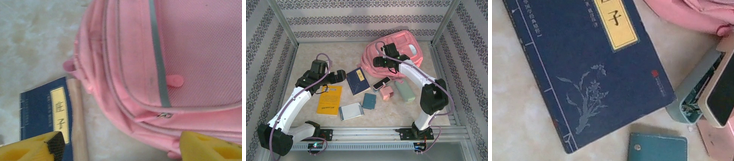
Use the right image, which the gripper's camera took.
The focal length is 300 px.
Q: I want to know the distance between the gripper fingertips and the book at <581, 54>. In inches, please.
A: Approximately 8.4 inches.
